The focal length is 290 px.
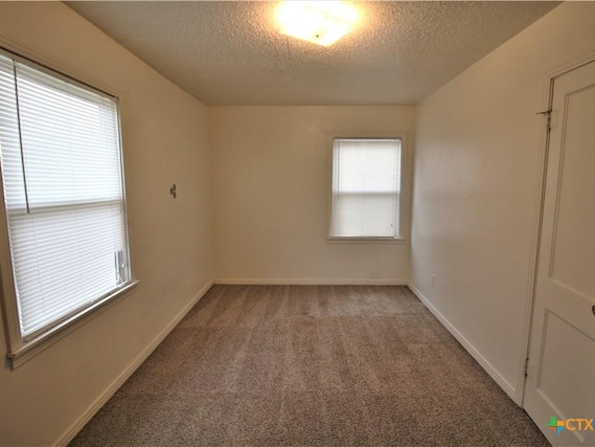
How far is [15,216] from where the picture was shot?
136 centimetres

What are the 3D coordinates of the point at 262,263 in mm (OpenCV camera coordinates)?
(-491, 566, 4182)

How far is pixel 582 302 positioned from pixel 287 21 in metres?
2.20

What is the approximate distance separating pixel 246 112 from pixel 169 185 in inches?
63.9

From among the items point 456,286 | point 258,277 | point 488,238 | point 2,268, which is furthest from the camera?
point 258,277

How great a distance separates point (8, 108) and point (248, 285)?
322 centimetres

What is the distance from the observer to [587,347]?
139 centimetres

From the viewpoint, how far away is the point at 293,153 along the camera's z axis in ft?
13.0

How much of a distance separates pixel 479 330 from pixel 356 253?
6.32 ft

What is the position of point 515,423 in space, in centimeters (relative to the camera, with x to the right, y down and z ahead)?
(131, 120, 175)

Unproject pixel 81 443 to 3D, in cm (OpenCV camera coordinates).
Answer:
(-121, 123, 166)

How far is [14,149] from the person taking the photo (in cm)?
136

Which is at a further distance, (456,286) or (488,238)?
(456,286)

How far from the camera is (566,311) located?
1.51 metres

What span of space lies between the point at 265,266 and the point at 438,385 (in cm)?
262

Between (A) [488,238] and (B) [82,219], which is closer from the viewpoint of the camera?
(B) [82,219]

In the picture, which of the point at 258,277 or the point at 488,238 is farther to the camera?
the point at 258,277

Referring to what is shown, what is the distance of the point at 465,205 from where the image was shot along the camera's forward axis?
2546mm

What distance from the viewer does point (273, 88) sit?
3122 millimetres

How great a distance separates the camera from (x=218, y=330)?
2.92 meters

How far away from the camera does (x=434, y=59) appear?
2.33m

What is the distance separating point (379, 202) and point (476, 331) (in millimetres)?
2030

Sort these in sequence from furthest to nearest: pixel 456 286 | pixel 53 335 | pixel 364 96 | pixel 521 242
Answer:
1. pixel 364 96
2. pixel 456 286
3. pixel 521 242
4. pixel 53 335
